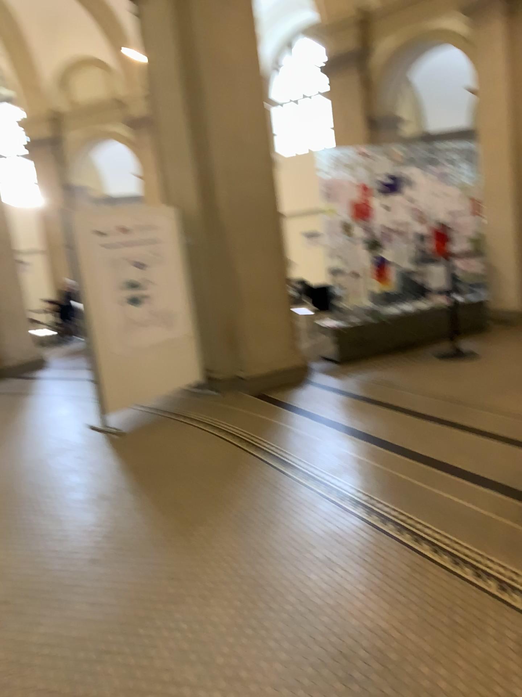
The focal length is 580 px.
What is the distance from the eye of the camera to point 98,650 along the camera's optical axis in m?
2.25

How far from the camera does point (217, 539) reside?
2.98 metres

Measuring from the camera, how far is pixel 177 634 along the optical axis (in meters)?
2.29

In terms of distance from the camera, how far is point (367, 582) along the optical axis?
2455 mm

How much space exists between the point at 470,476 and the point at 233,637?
1.73 m

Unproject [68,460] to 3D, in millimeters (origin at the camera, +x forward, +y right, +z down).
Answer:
(4492, -1498, 876)

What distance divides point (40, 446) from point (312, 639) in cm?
345

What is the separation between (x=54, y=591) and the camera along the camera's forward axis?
2.70 meters

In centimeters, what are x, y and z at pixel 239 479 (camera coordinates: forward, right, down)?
(372, -15, 85)

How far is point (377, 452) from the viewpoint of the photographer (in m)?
3.86

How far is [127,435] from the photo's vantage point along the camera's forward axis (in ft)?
16.2

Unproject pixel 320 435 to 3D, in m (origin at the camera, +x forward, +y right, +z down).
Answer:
(4.28, 0.43, 0.66)

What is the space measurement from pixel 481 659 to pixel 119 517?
83.3 inches

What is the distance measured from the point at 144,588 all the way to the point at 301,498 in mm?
1063

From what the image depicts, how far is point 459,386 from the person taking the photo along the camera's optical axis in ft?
16.2

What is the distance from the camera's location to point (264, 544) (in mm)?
2869

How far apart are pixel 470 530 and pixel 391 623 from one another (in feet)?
2.49
